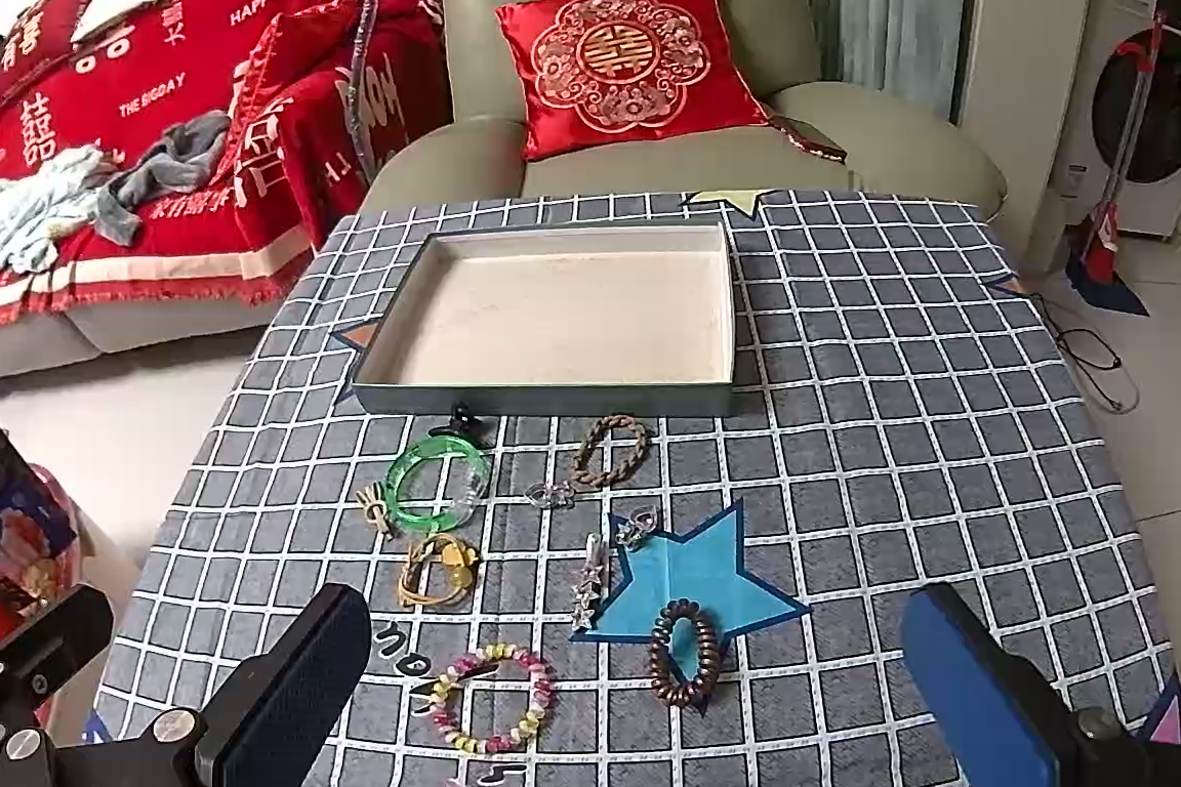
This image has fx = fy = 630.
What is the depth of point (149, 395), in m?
1.34
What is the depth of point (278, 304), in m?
1.20
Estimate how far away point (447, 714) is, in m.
0.32
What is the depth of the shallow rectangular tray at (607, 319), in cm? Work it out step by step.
Actual span: about 30.4 cm
Edges: (381, 320), (733, 320)
Apparent span = 733 - 381 = 352 px
Distance = focal length * actual span / apparent span = 630 * 30.4 / 352 = 54.4 cm
